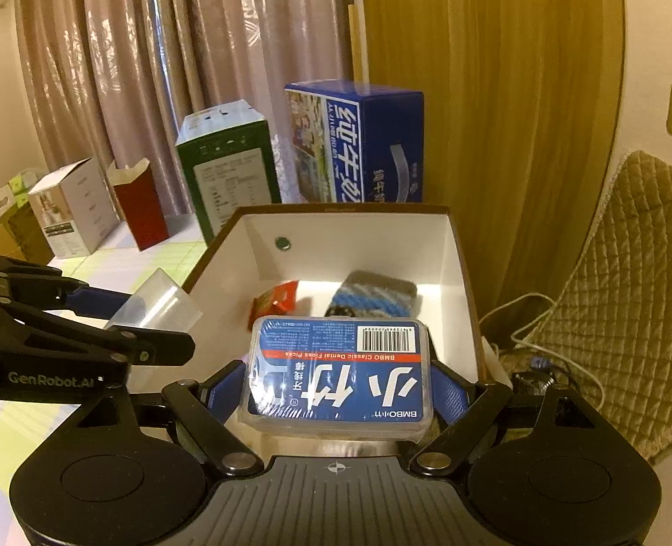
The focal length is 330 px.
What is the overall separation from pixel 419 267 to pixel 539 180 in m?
0.37

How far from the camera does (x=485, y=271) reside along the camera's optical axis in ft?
2.20

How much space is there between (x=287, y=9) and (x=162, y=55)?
550 mm

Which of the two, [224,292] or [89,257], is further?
[89,257]

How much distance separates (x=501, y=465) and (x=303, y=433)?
0.256 ft

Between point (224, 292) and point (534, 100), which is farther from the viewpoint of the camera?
point (534, 100)

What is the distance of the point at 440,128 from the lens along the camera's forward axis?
49.6cm

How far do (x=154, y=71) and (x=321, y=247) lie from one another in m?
1.31

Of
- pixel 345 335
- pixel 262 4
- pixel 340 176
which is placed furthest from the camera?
pixel 262 4

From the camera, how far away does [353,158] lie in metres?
0.39

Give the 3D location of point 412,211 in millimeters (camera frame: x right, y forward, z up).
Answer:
(82, 347, 67)

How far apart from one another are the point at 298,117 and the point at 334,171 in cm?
14.0

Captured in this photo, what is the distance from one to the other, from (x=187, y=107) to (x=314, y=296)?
4.049 ft

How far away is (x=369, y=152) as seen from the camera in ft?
1.19

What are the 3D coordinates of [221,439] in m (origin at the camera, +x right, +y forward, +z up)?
(-0.025, 0.062, -0.036)

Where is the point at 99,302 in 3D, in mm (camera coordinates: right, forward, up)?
(-143, 164, -16)

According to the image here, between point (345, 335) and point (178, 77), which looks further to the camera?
point (178, 77)

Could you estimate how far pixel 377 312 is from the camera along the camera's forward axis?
0.35 metres

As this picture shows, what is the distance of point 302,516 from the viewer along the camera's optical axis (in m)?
0.04

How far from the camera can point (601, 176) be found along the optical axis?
0.50 metres

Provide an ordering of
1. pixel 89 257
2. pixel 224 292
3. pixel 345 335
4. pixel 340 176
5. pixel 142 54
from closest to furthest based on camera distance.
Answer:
1. pixel 345 335
2. pixel 224 292
3. pixel 340 176
4. pixel 89 257
5. pixel 142 54

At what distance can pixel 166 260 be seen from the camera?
520mm

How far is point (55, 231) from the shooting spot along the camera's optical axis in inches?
20.68
